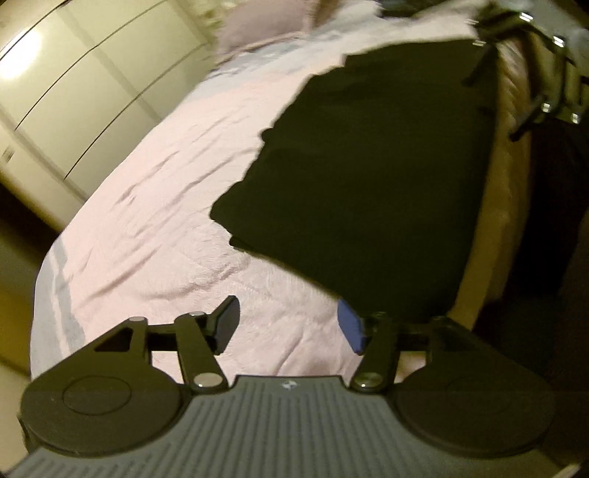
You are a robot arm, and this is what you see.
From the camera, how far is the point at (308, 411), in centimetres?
About 5.1 cm
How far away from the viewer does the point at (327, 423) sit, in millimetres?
About 47 mm
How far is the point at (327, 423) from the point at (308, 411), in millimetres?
About 6 mm
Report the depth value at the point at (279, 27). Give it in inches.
About 33.6 in
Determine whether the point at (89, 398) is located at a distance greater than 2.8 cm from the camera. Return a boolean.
True
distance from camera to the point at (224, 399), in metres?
About 0.054 m
